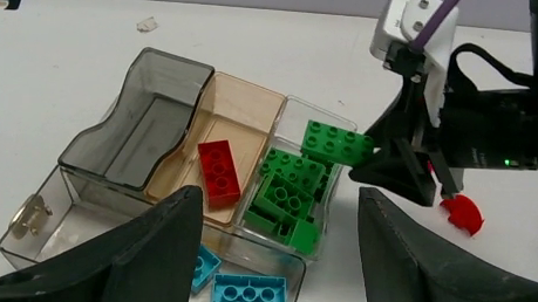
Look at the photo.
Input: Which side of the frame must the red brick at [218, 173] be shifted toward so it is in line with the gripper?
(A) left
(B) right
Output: B
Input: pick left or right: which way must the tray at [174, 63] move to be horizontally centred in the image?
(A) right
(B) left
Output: A
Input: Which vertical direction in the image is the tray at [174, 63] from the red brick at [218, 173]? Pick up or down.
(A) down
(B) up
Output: B
